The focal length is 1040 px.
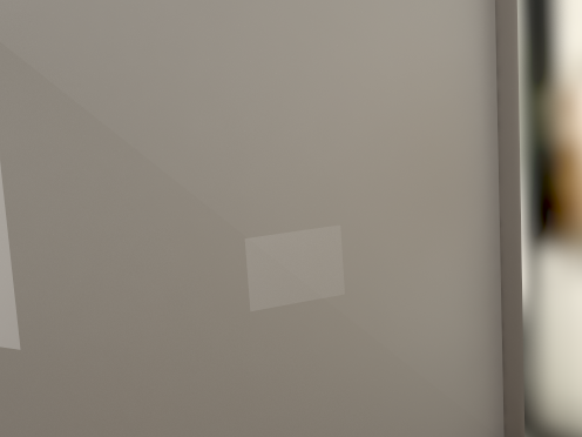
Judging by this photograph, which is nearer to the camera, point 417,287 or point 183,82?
point 183,82

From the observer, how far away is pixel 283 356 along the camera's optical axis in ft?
14.1

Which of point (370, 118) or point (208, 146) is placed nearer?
point (208, 146)

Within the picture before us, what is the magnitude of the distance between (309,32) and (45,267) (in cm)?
145

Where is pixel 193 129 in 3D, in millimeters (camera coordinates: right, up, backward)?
(-380, 341, -4038)

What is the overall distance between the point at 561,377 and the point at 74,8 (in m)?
2.58

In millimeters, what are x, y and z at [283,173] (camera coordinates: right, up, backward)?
(-33, 182, -4266)

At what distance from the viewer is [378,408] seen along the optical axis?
4.58m

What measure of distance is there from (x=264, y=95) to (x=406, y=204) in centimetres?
85

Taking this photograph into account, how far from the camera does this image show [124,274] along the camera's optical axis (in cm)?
391

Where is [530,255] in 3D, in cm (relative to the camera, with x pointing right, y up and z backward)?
(106, -17, -472)

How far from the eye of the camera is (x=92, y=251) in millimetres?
3833

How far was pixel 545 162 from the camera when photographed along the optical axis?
4606 mm

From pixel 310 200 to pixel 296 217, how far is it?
0.32 ft

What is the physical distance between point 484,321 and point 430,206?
63 centimetres

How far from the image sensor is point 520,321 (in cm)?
484

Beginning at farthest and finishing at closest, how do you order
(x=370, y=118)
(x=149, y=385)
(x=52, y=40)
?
(x=370, y=118), (x=149, y=385), (x=52, y=40)

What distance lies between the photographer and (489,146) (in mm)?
4842

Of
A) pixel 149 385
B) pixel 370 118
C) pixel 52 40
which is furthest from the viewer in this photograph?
pixel 370 118

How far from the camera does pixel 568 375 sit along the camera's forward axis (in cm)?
458

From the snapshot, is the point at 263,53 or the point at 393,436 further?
the point at 393,436

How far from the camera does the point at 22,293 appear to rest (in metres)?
3.70

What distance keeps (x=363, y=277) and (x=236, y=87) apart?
1001 mm
